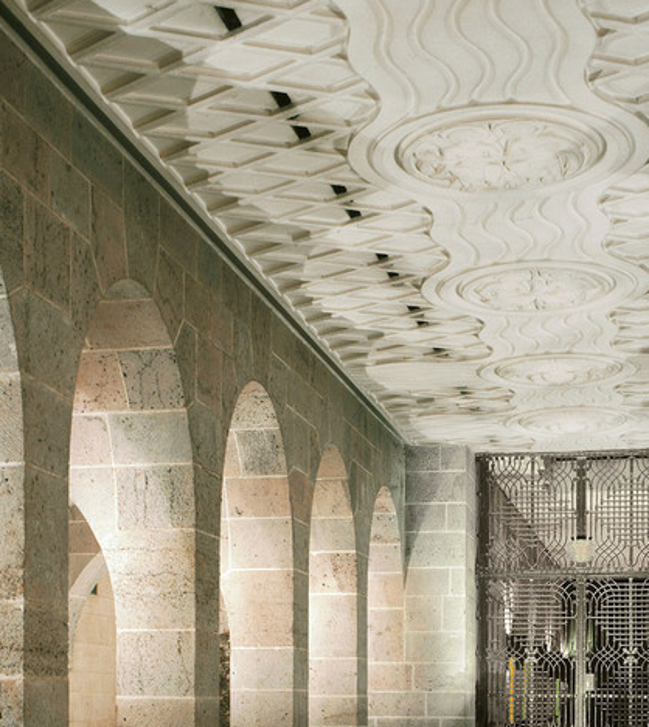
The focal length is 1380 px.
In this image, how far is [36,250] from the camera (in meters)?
5.16

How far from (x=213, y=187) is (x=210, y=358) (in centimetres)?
107

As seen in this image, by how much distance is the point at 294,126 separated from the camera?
5752 mm

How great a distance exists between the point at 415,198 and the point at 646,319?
102 inches

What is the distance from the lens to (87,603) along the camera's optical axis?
40.1ft

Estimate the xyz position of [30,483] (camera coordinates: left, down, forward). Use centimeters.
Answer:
(104, 43, 496)

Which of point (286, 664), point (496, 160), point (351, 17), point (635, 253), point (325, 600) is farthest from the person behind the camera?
point (325, 600)

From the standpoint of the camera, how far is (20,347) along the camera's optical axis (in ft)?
16.3

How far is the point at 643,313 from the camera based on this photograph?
8.23m

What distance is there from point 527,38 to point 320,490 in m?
6.13

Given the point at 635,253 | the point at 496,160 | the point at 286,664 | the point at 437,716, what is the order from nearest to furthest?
the point at 496,160 < the point at 635,253 < the point at 286,664 < the point at 437,716

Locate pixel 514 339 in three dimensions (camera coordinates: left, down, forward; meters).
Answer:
(-1.24, -0.16, 8.93)

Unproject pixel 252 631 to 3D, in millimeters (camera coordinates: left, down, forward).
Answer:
(449, 1669, 8561)

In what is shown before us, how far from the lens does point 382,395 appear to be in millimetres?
10921

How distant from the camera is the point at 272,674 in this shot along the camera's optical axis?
336 inches

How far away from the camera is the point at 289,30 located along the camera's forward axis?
4.84m

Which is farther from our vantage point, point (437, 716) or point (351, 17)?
point (437, 716)

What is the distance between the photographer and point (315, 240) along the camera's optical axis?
708cm

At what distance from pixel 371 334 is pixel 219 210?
2517 millimetres

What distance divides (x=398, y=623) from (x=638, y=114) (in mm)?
8332

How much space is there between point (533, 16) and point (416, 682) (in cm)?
936

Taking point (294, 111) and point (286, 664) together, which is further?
point (286, 664)

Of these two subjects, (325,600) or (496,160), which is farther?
(325,600)
